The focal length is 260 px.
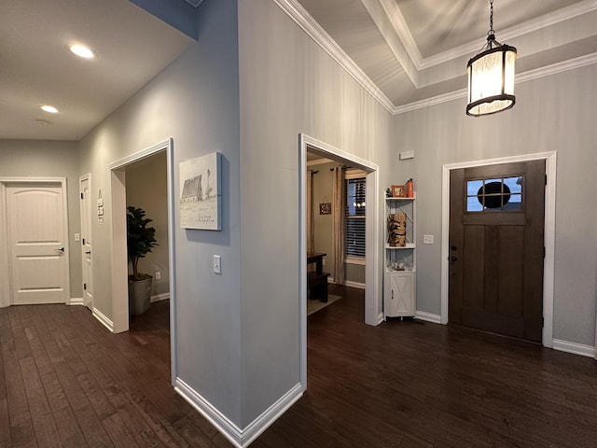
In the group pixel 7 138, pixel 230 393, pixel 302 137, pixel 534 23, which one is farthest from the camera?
pixel 7 138

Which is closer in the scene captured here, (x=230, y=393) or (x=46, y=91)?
(x=230, y=393)

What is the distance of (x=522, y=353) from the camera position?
108 inches

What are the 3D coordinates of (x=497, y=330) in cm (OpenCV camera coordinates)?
(242, 130, 314)

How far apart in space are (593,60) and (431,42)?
1.55 metres

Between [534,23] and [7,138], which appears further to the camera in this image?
[7,138]

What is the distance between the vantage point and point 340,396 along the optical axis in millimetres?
2100

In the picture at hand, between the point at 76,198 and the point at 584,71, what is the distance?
7.00 metres

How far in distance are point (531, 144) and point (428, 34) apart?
5.49 ft

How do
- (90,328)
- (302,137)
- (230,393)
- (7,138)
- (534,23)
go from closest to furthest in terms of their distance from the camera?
1. (230,393)
2. (302,137)
3. (534,23)
4. (90,328)
5. (7,138)

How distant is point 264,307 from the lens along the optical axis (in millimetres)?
1806

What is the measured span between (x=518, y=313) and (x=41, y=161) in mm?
7229

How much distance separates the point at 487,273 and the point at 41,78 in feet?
16.7

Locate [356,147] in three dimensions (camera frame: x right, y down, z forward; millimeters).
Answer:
(650, -858, 2891)

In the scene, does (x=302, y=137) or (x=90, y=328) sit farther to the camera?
(x=90, y=328)

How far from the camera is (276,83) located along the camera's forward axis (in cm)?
183

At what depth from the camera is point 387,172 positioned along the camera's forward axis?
3721mm

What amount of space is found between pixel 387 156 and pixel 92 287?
4.70m

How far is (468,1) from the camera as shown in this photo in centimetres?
227

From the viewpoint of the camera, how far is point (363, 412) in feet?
6.33

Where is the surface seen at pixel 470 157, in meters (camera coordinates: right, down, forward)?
(2.17, -0.84, 3.26)

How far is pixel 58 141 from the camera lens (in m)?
4.30

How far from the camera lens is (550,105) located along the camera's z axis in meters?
2.82
